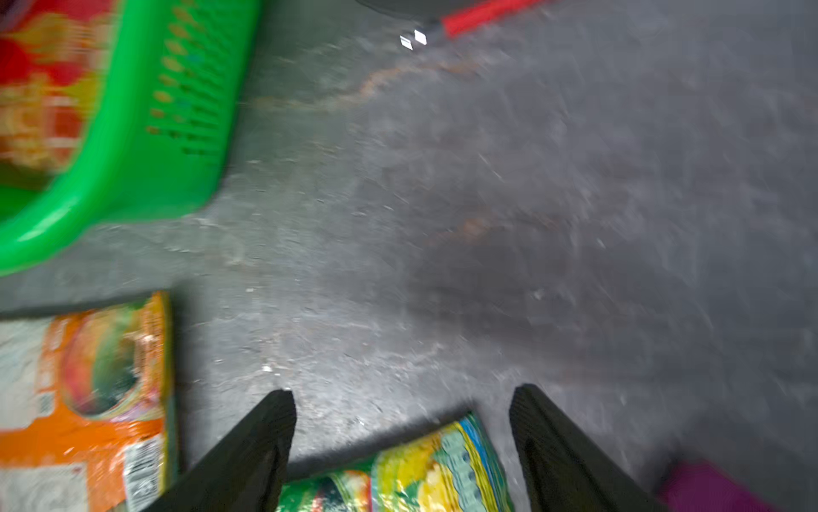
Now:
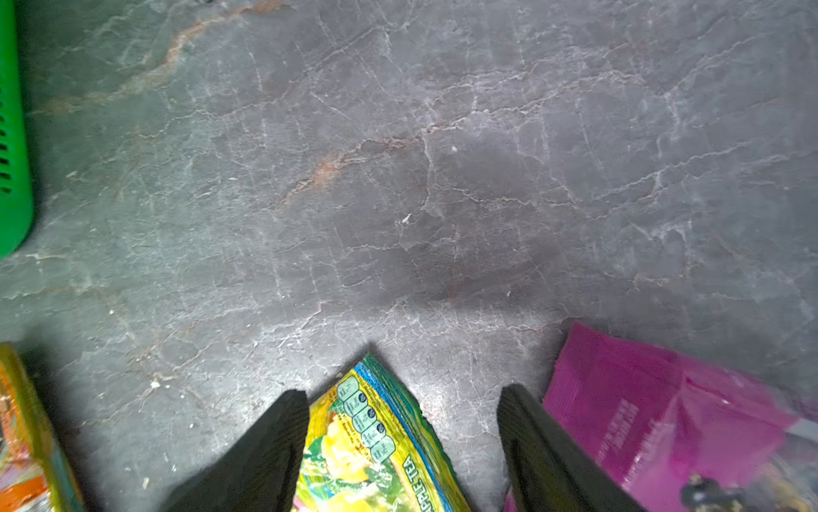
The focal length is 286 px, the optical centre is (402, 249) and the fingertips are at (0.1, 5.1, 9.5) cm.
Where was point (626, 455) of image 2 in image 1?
out of view
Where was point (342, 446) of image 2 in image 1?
[438, 499]
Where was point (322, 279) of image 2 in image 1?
[444, 324]
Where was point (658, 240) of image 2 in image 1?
[795, 400]
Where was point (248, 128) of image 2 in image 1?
[414, 168]
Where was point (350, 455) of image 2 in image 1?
[443, 510]
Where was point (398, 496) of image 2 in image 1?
out of view
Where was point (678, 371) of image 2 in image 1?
out of view
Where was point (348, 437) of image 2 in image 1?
[446, 491]
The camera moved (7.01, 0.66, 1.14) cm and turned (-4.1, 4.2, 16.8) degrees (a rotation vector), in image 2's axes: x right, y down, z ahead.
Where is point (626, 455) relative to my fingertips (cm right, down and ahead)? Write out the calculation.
Match in image 1: out of view, so can't triangulate
Depth ≈ 10.8 cm
Right of the camera ≈ 8.5 cm
Down from the camera ≈ 7.3 cm
From the fingertips = (right, down, depth) - fingertips = (8.5, 7.3, 10.8) - (0.1, 5.1, 9.5) = (8.4, 2.2, 1.3) cm
Between the fingers? no
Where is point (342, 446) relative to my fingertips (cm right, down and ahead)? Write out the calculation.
Match in image 1: (438, 499)
Lens distortion: small
Without the rotation = (438, 499) rotated by (4.1, -4.2, -16.8) degrees = (479, 446)
Disparity in x = 479 - 342 = 137 px
Pixels from centre = 479 - 402 = 77 px
Depth = (focal length · move right - pixels from centre · move ahead) / disparity = (286 · 7.01 - 77 · 1.14) / 137 = (2004.86 - 87.78) / 137 = 1917.08 / 137 = 14.0 cm
Right of the camera ≈ -2.9 cm
Down from the camera ≈ 9.0 cm
From the fingertips = (right, down, depth) - fingertips = (-2.9, 9.0, 14.0) - (0.1, 5.1, 9.5) = (-3.0, 3.9, 4.5) cm
Between the fingers? no
